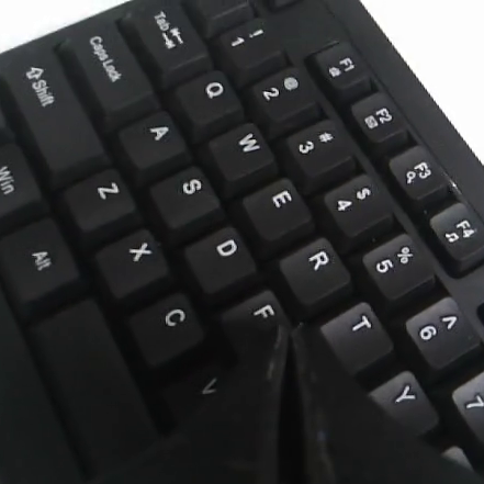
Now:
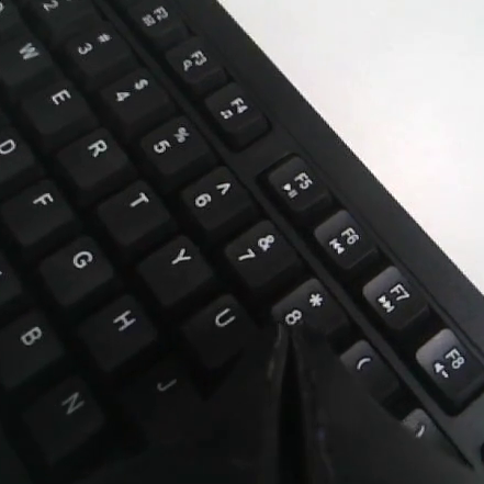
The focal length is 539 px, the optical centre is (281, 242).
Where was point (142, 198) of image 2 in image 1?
[363, 321]
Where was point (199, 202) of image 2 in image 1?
[422, 334]
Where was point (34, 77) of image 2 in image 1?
[254, 173]
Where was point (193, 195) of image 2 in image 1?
[416, 325]
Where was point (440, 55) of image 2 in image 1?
out of view
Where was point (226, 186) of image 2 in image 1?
[450, 318]
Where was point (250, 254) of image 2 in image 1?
[478, 401]
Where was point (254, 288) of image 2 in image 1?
[482, 441]
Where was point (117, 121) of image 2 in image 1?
[338, 231]
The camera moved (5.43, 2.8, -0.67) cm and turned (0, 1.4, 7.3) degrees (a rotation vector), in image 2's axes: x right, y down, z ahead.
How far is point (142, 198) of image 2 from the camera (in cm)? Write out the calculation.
Match in image 1: (363, 321)
Lens distortion: small
Without the rotation = (363, 321) rotated by (0, -1.4, -7.3) degrees = (359, 311)
Disparity in x = 359 - 142 = 217 px
Pixels from centre = 359 - 281 = 78 px
Depth = (focal length * move right - pixels from centre * move ahead) / disparity = (539 * 5.43 - 78 * (-0.67)) / 217 = (2926.77 - (-52.26)) / 217 = 2979.03 / 217 = 13.7 cm
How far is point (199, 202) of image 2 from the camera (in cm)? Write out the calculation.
Match in image 1: (422, 334)
Lens distortion: small
Without the rotation = (422, 334) rotated by (0, -1.4, -7.3) degrees = (418, 316)
Disparity in x = 418 - 199 = 219 px
Pixels from centre = 418 - 281 = 137 px
Depth = (focal length * move right - pixels from centre * move ahead) / disparity = (539 * 5.43 - 137 * (-0.67)) / 219 = (2926.77 - (-91.79)) / 219 = 3018.56 / 219 = 13.8 cm
